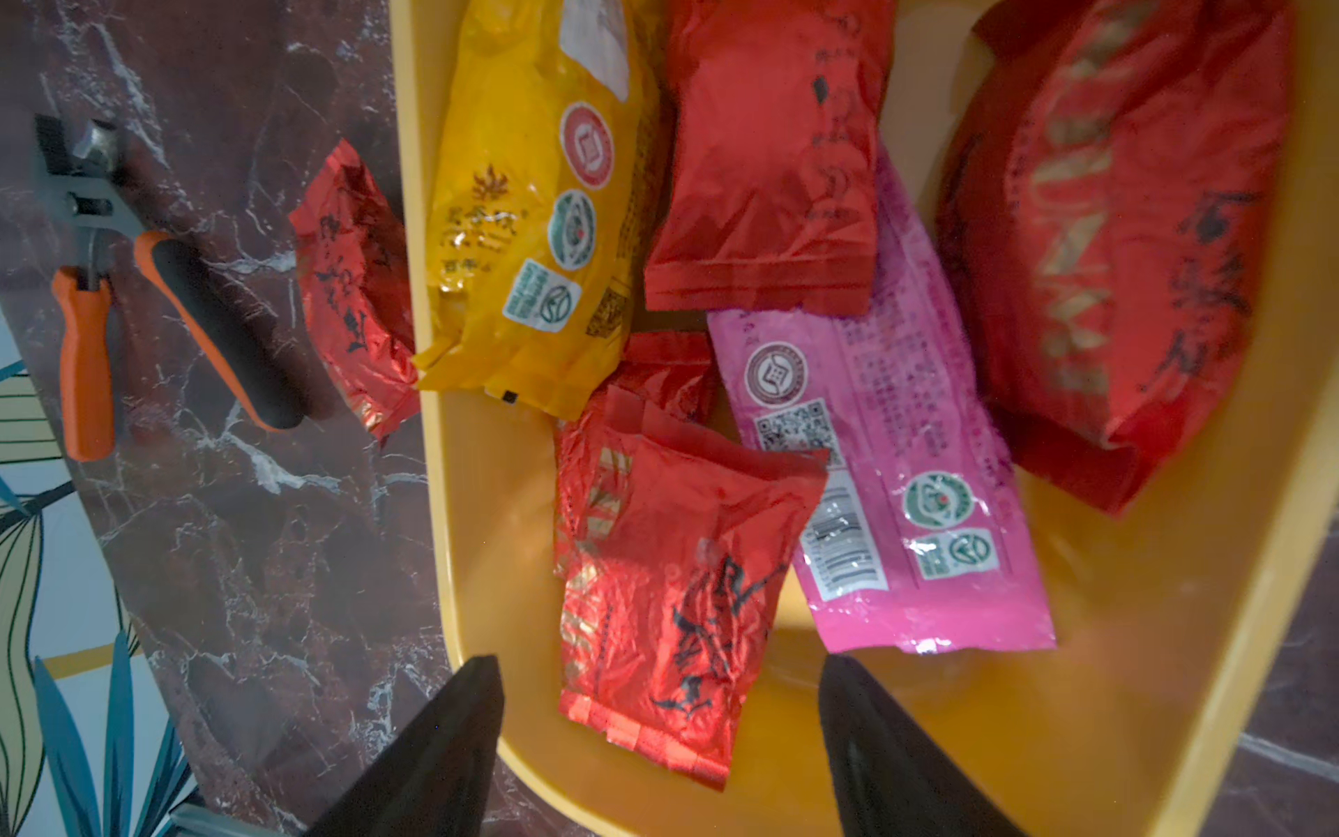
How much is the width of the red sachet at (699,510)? That'd be about 5.0 centimeters.
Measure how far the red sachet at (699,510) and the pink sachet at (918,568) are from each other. My estimate is 5.5 centimeters.
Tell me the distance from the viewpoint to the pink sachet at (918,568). It's 11.3 centimeters away.
